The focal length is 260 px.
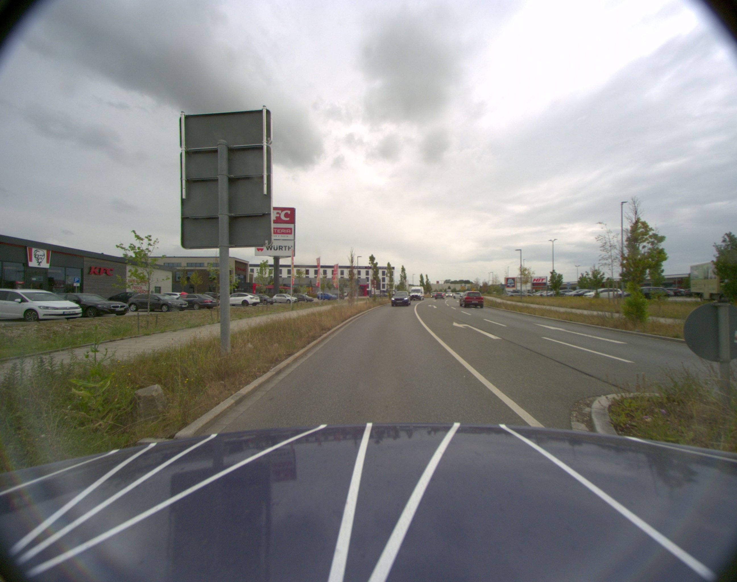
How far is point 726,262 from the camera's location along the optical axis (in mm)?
17845

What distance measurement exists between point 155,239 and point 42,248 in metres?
25.9

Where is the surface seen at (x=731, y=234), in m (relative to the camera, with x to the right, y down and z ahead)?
(24.91, -4.10, 17.85)

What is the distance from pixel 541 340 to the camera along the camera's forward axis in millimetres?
8632

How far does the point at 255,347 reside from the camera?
23.6 ft

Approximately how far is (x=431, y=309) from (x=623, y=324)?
1266 centimetres

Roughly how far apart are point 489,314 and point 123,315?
24.7m

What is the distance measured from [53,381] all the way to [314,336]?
5.66m

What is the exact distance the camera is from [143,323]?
16183mm

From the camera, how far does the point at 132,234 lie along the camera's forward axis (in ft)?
41.9

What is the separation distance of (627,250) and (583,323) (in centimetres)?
377

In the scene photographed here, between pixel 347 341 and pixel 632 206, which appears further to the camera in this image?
pixel 632 206

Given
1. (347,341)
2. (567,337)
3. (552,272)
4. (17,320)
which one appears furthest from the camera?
(552,272)

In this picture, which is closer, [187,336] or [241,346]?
[241,346]

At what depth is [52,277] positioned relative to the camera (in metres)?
28.9

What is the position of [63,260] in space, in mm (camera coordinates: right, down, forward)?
(-33915, -3677, 28658)

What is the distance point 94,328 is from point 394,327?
15716mm

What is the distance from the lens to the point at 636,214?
10.9 meters

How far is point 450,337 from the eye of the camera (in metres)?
9.17

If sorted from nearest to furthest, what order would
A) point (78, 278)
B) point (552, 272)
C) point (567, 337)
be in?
point (567, 337) < point (78, 278) < point (552, 272)

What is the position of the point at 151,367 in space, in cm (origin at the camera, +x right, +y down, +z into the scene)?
(-438, 147, 519)

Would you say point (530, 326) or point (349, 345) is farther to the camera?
point (530, 326)

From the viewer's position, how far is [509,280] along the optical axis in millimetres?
56902
